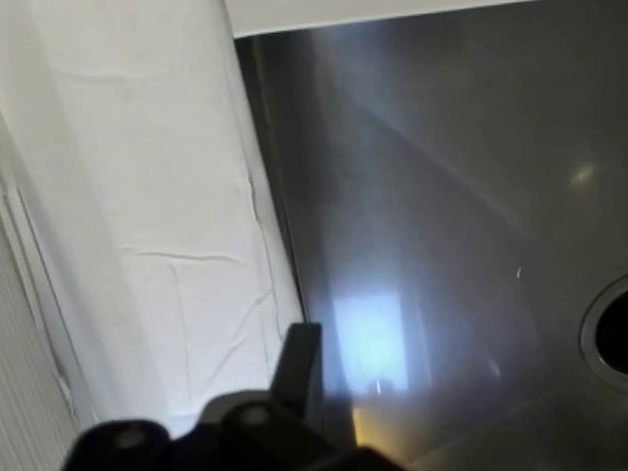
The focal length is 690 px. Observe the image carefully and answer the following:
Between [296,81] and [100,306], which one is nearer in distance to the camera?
[100,306]

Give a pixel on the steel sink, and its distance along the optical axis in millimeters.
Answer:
(448, 126), 497 millimeters

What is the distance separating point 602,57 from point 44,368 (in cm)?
40.1

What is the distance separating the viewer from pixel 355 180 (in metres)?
0.52

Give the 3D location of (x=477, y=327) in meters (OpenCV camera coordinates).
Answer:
(0.134, 0.075, 0.553)

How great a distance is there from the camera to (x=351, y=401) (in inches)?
23.08

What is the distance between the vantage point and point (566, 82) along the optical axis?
477 millimetres

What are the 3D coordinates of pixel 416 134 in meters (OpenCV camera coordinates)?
(0.075, -0.073, 0.502)

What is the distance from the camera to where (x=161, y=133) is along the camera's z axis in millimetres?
330

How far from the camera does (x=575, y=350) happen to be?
55.5cm

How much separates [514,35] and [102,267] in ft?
1.01

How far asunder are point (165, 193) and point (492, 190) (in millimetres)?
265

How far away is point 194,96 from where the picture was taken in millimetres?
324

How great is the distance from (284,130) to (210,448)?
0.41m

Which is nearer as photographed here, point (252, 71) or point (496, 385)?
point (252, 71)

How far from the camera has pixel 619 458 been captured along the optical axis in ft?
1.92

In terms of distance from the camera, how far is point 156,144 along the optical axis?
33.3cm
